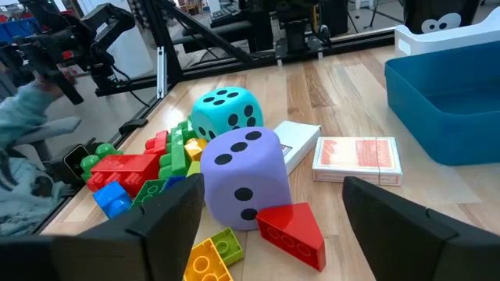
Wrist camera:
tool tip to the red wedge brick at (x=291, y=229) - 12.2 centimeters
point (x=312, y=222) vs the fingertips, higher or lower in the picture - lower
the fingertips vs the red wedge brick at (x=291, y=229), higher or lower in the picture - higher
